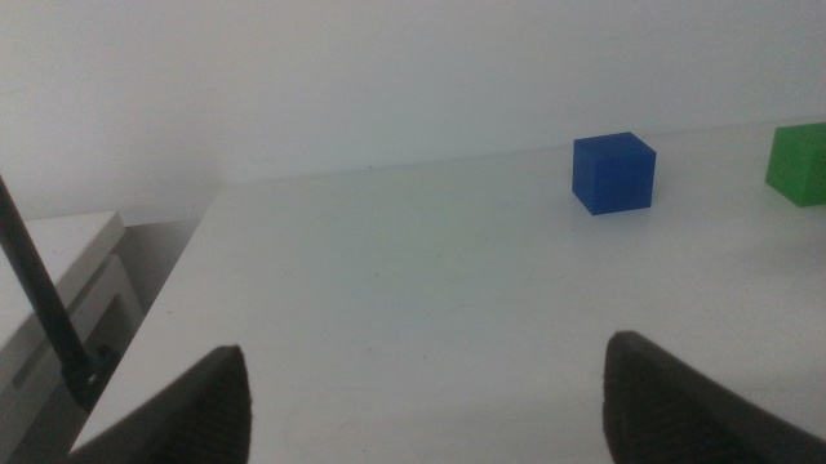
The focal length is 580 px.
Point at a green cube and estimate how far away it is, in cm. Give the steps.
Location: (800, 164)
Endpoints: (795, 125), (795, 204)
Size in the image = 204 - 125 = 79 px
Physical size ~ 6.7 cm
Distance from the camera = focal length * physical size / size in the image = 580 * 6.7 / 79 = 49.2 cm
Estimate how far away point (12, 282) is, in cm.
51.8
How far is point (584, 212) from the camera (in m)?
0.52
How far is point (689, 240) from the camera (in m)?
0.46
